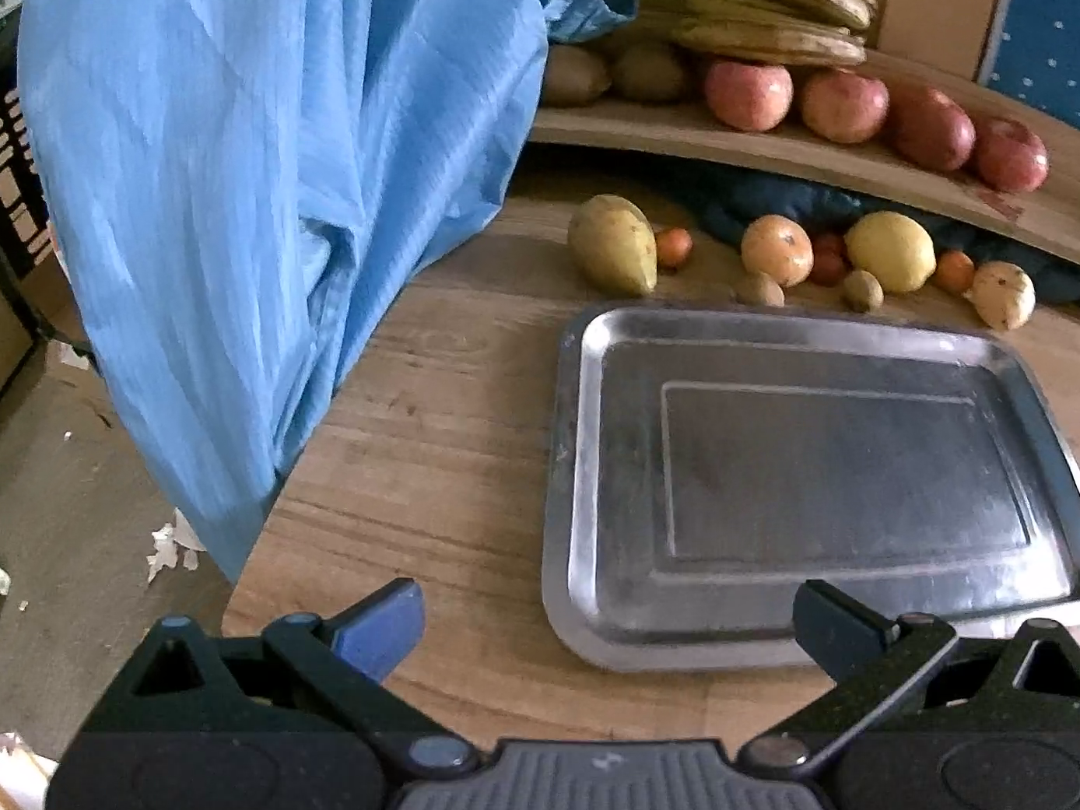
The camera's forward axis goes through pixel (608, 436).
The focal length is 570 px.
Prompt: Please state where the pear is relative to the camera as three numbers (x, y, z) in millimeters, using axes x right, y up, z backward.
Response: 3, 107, -315

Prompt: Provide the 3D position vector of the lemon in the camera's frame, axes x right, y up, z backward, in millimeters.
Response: 186, 118, -329

